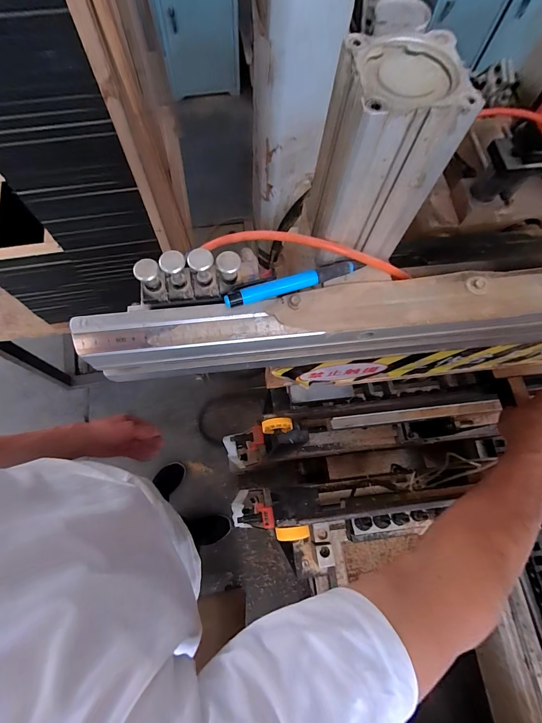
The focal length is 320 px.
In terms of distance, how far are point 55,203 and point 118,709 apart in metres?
0.660

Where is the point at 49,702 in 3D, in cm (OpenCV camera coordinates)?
(-9.4, 14.5, 12.0)

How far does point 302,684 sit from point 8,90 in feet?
2.123

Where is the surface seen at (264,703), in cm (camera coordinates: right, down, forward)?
(-0.4, 17.9, 15.3)

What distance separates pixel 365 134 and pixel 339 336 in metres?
0.143

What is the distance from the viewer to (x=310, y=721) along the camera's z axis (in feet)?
0.511

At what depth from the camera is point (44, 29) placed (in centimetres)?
35.4

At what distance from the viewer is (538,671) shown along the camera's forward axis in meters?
0.970

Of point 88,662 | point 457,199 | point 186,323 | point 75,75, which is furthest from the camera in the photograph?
point 457,199

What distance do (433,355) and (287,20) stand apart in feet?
1.974

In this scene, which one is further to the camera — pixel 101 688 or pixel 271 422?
pixel 271 422

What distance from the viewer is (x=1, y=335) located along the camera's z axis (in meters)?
0.858

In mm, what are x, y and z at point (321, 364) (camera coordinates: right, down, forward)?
(53, 6, 351)

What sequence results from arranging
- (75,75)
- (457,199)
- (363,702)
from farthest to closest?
1. (457,199)
2. (75,75)
3. (363,702)

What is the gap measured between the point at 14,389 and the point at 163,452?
97.8cm

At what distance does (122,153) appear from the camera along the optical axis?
1.600 ft

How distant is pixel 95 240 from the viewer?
627mm

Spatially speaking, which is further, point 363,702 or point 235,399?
point 235,399

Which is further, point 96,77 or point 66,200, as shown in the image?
point 66,200

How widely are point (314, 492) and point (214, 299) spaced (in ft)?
1.300

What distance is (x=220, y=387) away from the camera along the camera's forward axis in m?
1.538

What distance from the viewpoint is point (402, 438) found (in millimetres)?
957

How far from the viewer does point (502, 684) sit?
97.3 centimetres
